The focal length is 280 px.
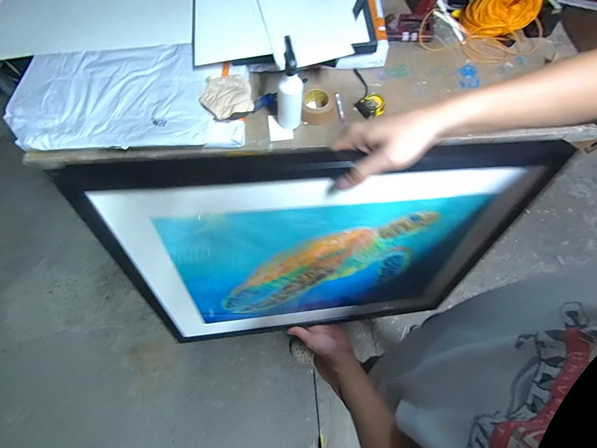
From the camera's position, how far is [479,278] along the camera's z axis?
145.2 centimetres

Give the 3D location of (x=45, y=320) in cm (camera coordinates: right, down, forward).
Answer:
(-128.3, 49.2, 142.0)

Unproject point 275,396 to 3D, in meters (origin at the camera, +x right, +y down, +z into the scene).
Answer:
(-0.106, 0.804, 1.295)

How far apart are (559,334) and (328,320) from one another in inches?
16.45

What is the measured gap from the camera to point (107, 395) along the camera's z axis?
1.322 meters

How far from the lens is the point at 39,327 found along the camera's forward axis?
140.8 centimetres

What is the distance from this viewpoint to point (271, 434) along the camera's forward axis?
125.5 cm

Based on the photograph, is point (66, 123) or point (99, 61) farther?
point (99, 61)

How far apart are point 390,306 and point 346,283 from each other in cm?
16.6

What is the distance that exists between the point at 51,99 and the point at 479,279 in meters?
1.922

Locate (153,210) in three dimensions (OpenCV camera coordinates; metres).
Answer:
(-0.165, -0.015, 0.317)

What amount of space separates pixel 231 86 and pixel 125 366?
136.1cm

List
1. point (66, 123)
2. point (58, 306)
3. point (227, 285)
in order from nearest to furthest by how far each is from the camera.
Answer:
point (227, 285), point (66, 123), point (58, 306)

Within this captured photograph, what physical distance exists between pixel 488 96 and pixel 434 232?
0.209 m

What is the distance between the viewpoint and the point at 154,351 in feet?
4.392

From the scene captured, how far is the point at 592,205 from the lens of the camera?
1.605m

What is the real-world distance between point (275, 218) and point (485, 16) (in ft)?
3.811

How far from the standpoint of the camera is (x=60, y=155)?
2.788ft

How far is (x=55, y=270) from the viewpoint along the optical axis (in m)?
1.552

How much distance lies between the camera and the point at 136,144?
0.782 m

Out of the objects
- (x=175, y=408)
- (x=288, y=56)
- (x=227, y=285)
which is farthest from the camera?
(x=175, y=408)

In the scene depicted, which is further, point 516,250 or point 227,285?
point 516,250
